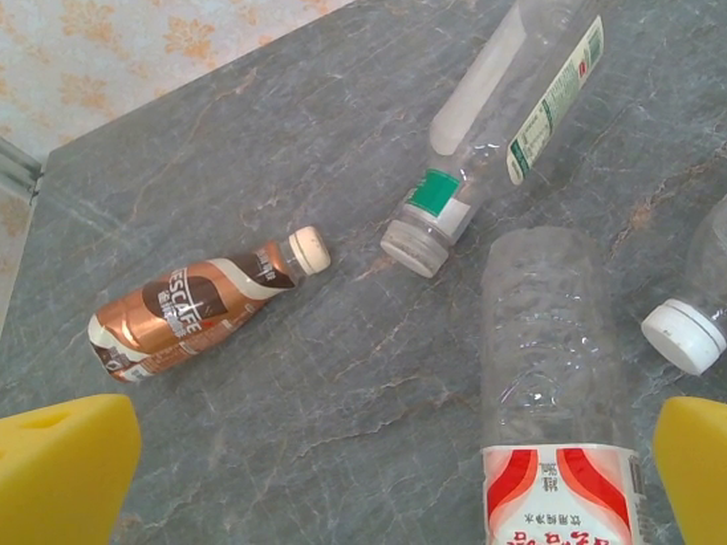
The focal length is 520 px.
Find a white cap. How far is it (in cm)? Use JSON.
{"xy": [677, 329], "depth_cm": 22.8}
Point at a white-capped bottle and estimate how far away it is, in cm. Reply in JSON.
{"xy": [491, 130], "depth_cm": 30.9}
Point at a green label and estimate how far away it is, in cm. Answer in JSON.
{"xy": [438, 186], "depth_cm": 31.5}
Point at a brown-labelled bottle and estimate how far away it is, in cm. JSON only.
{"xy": [190, 309], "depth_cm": 33.8}
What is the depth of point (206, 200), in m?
0.464
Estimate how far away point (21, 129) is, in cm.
60.8
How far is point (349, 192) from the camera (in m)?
0.405
